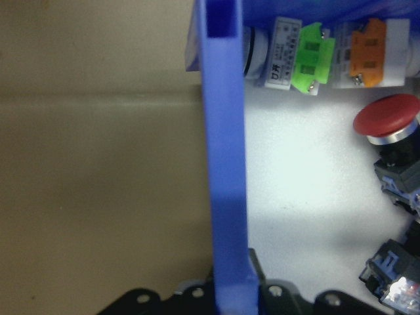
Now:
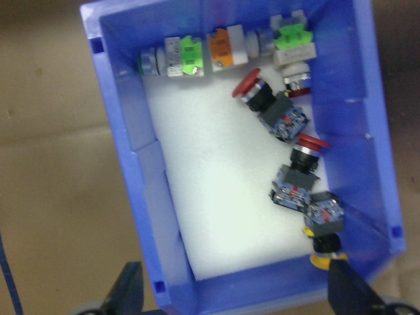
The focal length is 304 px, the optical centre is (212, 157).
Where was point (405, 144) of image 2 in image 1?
out of view
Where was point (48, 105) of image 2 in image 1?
[52, 54]
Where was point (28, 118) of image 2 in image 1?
[21, 67]
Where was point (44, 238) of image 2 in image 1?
[23, 230]
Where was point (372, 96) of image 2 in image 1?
out of view
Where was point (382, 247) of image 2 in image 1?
out of view
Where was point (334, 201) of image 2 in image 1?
out of view
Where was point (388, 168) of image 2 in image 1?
out of view
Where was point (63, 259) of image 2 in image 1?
[44, 260]
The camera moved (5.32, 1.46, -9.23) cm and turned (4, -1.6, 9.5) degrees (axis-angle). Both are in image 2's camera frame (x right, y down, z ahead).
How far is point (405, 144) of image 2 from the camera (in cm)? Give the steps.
In image 1: out of view, so can't triangulate
Depth: about 36.6 cm
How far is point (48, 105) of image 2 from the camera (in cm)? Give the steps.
In image 1: (52, 54)
Lens distortion: small
With the camera's turn undone = (52, 54) rotated by (-4, 1.6, -9.5) degrees = (53, 104)
Disparity in x = 53 - 48 = 5 px, too small to triangulate
Depth: about 34.6 cm
